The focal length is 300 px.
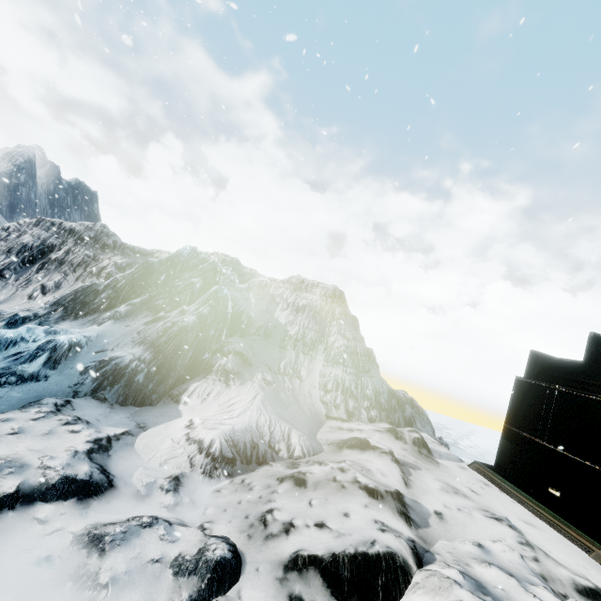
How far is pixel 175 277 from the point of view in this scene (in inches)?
487

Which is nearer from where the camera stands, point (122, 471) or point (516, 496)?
point (122, 471)

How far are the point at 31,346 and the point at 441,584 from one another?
9061mm

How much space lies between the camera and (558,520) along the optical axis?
617cm

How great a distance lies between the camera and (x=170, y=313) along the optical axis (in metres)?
10.7

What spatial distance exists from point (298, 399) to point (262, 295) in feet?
21.4

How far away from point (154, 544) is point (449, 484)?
20.1 feet

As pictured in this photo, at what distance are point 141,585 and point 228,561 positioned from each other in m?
0.96

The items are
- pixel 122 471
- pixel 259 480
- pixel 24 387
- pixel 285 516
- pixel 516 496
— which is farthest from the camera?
pixel 516 496

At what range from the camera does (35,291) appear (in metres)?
12.3

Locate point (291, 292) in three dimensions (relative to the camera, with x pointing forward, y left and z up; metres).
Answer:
(14.50, 0.43, 0.39)

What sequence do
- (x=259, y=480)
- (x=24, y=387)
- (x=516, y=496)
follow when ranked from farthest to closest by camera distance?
(x=516, y=496)
(x=24, y=387)
(x=259, y=480)

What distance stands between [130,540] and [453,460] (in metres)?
8.48

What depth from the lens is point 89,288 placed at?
34.4 feet

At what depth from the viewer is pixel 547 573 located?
4.43 metres

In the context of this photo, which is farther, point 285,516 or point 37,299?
point 37,299

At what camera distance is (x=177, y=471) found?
18.4 feet

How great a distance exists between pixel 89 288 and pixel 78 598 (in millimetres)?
9599

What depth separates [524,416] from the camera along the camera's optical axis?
8328 mm

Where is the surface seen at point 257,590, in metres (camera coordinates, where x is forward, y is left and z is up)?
(3.52, 0.50, -3.39)

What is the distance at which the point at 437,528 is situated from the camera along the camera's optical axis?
5039mm

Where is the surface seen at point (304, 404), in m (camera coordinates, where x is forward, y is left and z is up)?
(9.77, -0.14, -3.37)

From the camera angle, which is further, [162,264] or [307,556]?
[162,264]
